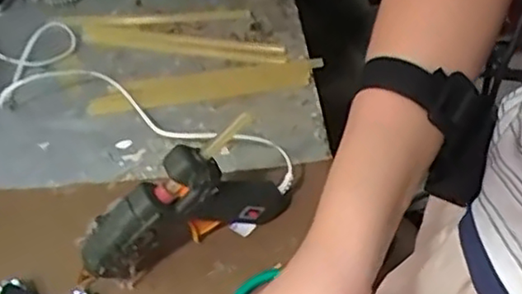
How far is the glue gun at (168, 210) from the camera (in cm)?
64.3
